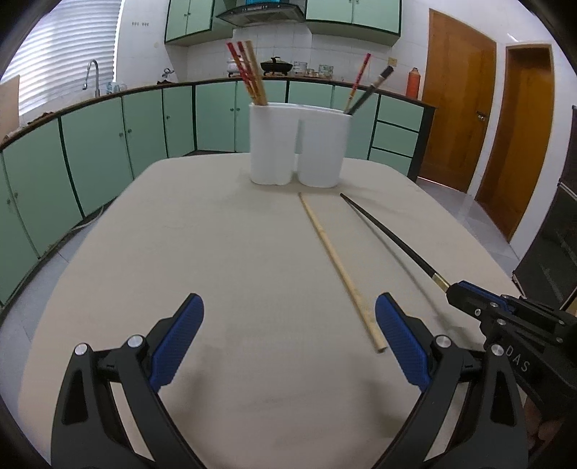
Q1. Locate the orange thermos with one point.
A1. (414, 82)

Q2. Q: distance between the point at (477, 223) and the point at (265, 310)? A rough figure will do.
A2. 7 ft

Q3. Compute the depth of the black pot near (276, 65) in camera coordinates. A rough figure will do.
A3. 5 ft

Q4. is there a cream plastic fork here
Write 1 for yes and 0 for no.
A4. 0

